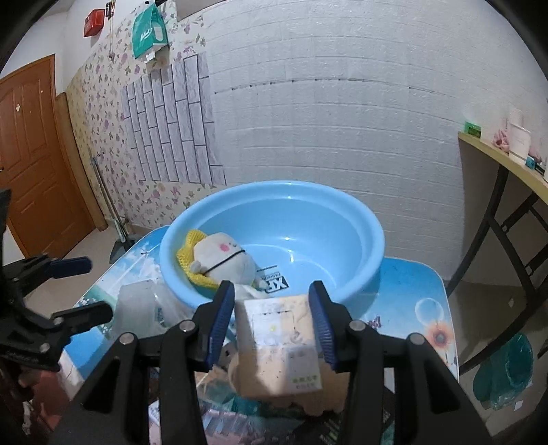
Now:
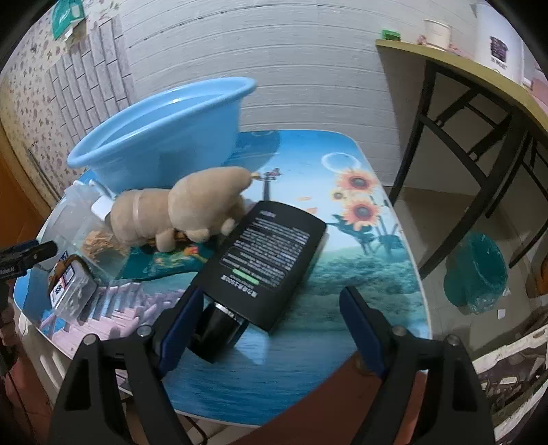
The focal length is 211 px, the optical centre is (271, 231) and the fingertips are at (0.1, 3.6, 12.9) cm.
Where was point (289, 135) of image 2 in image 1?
[387, 266]
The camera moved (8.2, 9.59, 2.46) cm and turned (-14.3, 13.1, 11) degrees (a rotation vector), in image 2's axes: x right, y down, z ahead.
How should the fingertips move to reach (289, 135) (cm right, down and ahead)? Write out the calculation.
Same point in image 1: (387, 266)
Lens distortion: too large to triangulate
Depth by eye: about 29.6 cm
Right of the camera: about 2.7 cm
Down from the camera: about -14.6 cm
Offset = (right, down, depth) - fingertips = (2.7, -14.6, 29.6) - (0.1, 3.6, 12.9) = (2.6, -18.2, 16.7) cm
Is that point where the fingertips would close? no
